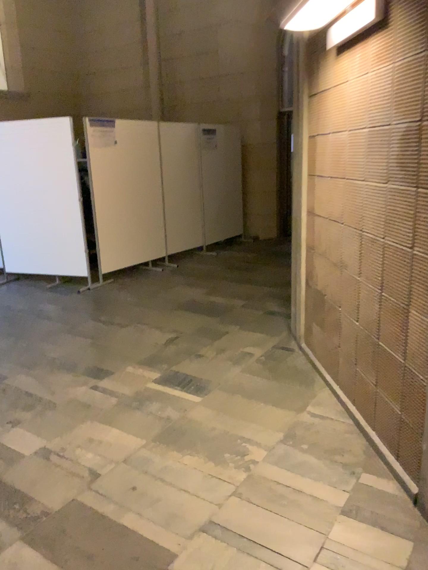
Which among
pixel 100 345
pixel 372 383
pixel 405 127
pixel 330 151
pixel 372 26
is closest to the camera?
pixel 405 127

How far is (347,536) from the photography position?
1.87 metres

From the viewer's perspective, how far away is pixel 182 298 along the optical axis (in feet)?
16.1

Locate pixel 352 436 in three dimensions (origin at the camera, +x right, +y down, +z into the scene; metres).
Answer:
(0.73, 0.83, 2.50)

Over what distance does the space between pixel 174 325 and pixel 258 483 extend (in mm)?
2156

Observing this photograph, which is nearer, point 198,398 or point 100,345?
point 198,398

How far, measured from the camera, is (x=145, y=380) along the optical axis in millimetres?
3189

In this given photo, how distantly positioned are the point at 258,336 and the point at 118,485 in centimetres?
194

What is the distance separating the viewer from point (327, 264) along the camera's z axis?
3029mm

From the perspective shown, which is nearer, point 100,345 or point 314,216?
point 314,216

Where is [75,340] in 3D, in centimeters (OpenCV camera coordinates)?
(-113, 51, 390)

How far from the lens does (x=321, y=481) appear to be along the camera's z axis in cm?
217

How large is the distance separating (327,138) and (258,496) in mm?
2043

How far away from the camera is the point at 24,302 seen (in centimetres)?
493

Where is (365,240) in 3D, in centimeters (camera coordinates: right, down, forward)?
(78, -20, 242)

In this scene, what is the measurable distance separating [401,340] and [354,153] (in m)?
1.01

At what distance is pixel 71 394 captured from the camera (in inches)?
119

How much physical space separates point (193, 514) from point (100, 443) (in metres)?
0.73

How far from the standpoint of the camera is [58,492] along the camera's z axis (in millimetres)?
2154

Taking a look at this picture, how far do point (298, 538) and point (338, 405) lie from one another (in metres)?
1.06

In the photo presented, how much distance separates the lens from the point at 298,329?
12.1 ft

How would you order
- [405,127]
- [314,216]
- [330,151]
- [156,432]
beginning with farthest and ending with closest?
[314,216]
[330,151]
[156,432]
[405,127]

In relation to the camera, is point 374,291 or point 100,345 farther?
point 100,345
